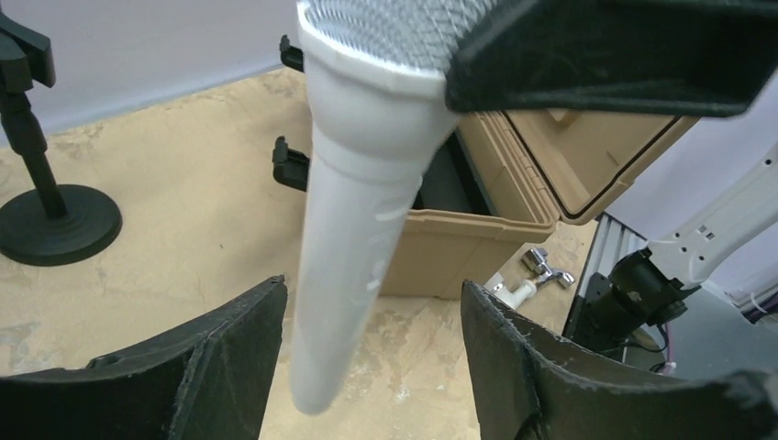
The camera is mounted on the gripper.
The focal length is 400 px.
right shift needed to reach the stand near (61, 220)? No.
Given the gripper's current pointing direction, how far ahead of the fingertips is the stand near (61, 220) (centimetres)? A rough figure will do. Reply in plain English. Depth-wise, along the approach, the stand near (61, 220) lies in front of the fingers by 20 cm.
